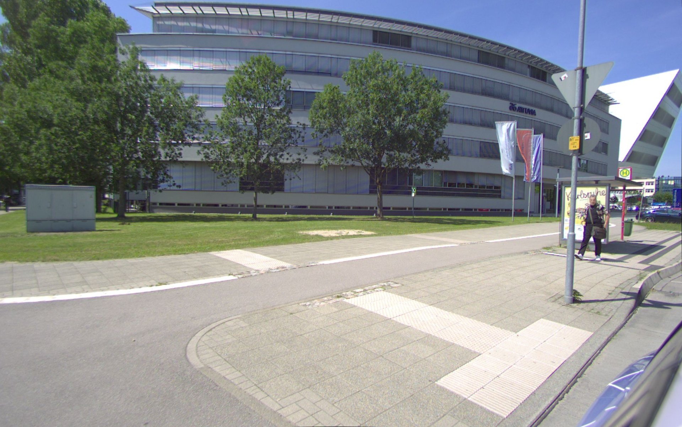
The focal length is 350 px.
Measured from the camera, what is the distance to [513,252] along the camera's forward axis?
10.1 meters

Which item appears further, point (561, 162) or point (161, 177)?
point (561, 162)

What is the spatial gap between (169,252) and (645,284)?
10.1m

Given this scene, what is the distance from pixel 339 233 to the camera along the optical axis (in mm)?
13596

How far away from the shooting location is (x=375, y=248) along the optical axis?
10163mm

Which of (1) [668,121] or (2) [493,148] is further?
(1) [668,121]

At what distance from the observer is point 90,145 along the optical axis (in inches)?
833

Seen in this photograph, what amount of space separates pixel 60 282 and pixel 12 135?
112ft

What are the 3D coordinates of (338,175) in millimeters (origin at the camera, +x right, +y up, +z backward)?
(228, 3179, -34324)

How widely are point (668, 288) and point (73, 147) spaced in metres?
26.9

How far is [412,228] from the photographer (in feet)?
54.9

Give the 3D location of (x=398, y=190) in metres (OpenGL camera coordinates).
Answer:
(6.31, 1.85, -35.71)

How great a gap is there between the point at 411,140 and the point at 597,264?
1589 cm

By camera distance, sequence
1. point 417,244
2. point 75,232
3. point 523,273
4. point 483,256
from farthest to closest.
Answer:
1. point 75,232
2. point 417,244
3. point 483,256
4. point 523,273

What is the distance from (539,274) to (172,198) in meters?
32.7

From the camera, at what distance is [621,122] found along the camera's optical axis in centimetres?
5911

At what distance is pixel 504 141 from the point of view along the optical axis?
25.7m

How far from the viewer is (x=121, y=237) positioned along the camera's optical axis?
11173 millimetres

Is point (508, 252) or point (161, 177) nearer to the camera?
point (508, 252)

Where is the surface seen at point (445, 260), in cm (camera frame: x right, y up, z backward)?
(264, -118, -853)

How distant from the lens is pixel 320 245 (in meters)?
10.2

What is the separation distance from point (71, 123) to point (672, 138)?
98655 mm

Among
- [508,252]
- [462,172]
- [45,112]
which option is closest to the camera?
[508,252]
